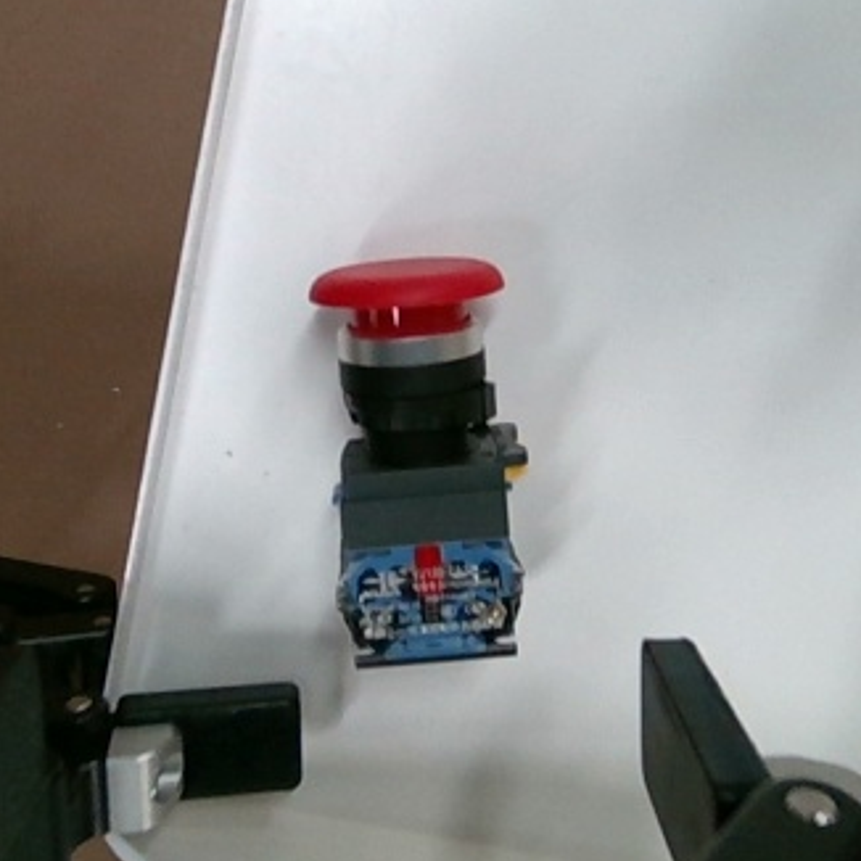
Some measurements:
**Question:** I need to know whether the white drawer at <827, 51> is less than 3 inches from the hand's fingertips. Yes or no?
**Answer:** No.

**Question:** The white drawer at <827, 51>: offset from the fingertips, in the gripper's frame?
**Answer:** Right by 4.2 inches / up by 4.1 inches / forward by 3.0 inches.

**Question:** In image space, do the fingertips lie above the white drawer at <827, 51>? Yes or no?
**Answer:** No.

